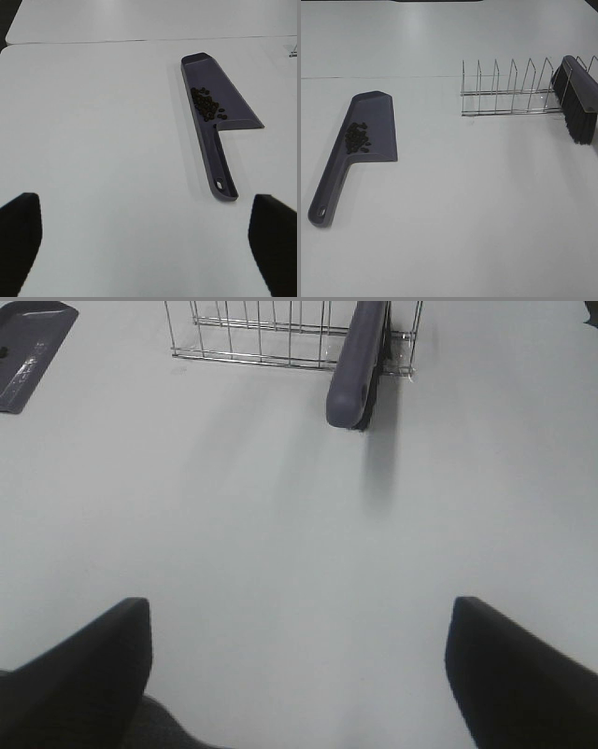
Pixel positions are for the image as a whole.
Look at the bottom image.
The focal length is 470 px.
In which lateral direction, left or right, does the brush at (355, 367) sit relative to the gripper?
From what I can see, right.

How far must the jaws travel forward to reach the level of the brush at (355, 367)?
Still 23.2cm.

